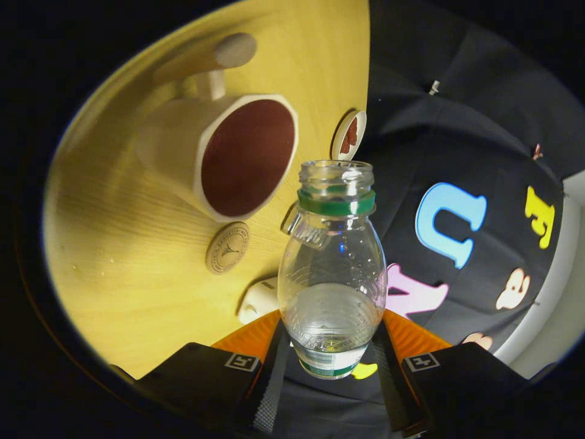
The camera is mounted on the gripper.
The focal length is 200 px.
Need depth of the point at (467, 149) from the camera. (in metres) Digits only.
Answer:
0.583
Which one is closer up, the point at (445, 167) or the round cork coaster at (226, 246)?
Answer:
round cork coaster at (226, 246)
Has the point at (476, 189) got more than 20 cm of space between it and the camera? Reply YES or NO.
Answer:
YES
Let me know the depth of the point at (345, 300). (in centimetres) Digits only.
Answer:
8.6
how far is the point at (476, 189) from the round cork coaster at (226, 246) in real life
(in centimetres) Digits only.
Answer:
89.2
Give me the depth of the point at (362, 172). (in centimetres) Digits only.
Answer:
7.7
